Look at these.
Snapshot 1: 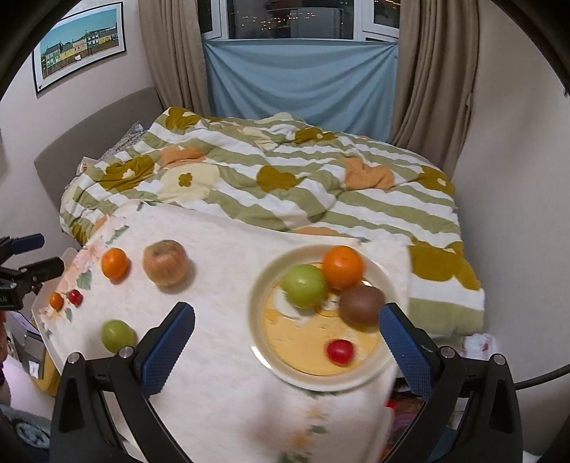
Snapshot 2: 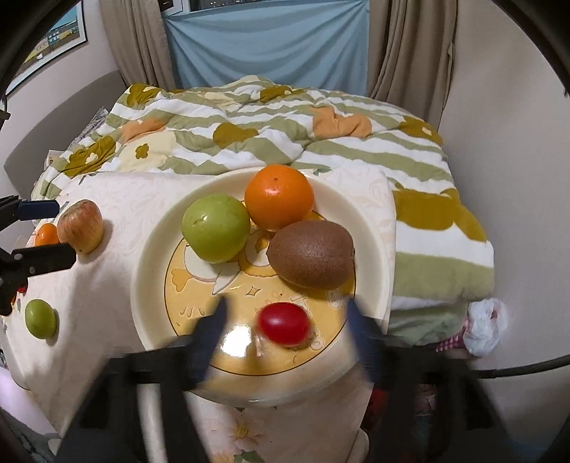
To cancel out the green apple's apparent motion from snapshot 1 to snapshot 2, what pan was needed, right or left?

Left.

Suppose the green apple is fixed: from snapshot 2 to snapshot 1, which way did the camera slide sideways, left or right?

Left.

